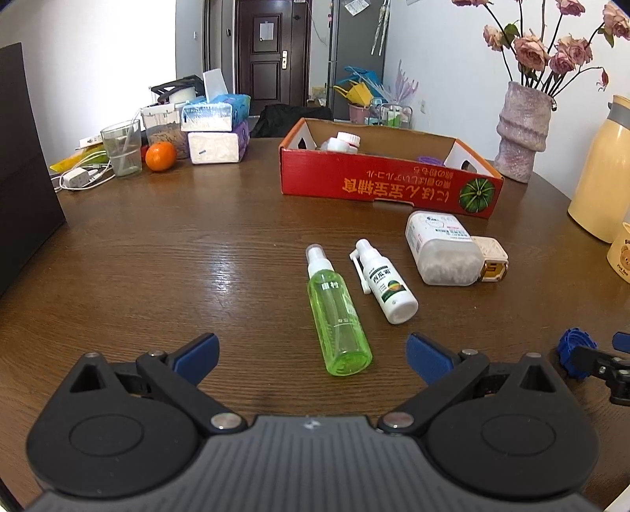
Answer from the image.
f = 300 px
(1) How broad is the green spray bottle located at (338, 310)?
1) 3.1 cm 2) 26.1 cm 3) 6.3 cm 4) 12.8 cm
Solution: 1)
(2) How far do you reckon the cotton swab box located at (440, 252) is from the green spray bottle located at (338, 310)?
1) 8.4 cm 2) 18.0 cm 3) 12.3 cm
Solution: 3)
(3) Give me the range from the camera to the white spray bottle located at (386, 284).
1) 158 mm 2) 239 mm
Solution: 2)
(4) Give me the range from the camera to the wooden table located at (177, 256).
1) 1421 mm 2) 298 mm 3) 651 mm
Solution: 2)
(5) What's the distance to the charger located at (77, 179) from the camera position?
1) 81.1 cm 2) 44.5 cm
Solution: 2)
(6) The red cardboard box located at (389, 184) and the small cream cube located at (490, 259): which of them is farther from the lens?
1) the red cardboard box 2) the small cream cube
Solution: 1)
